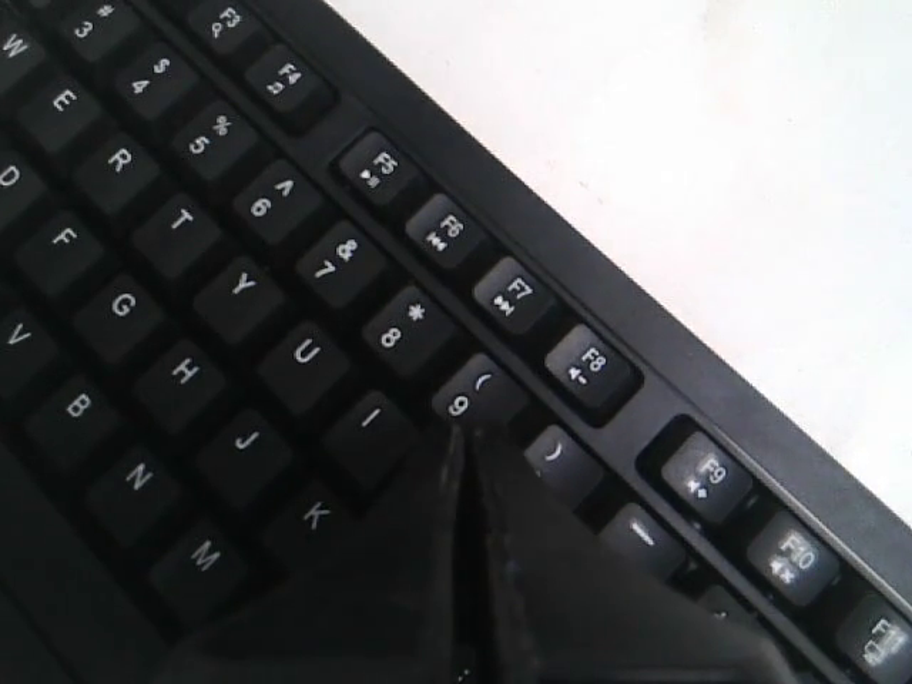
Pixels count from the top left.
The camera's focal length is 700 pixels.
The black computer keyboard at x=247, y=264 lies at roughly 14.0cm from the camera.
